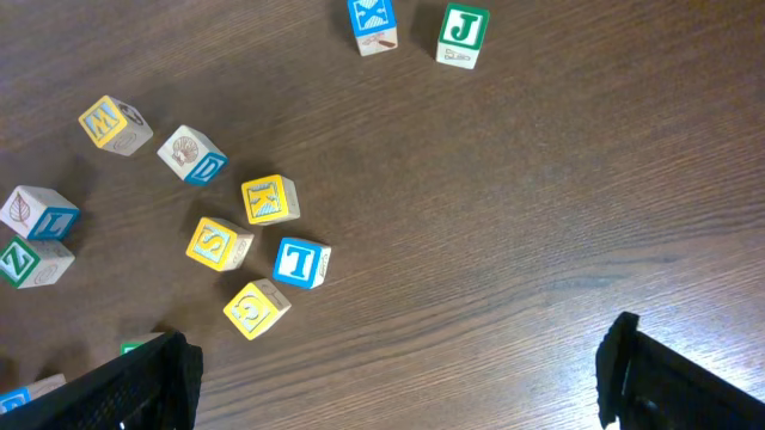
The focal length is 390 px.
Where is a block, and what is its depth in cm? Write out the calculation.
Position in the image: (115, 126)
Edges: (95, 144), (135, 110)
Size in pixels = sqrt((135 - 95)^2 + (144 - 110)^2) = 52 px
Real size: about 4.0 cm
Distance = focal length * real size / size in pixels = 390 * 4.0 / 52 = 30.0 cm
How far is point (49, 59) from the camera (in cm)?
33.6
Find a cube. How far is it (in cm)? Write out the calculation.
Position in the image: (258, 305)
Edges: (237, 327), (275, 289)
Size in pixels = sqrt((275 - 237)^2 + (327 - 289)^2) = 54 px
Real size: about 3.6 cm
Distance = focal length * real size / size in pixels = 390 * 3.6 / 54 = 26.0 cm
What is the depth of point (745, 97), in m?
0.28
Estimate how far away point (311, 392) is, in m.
0.30
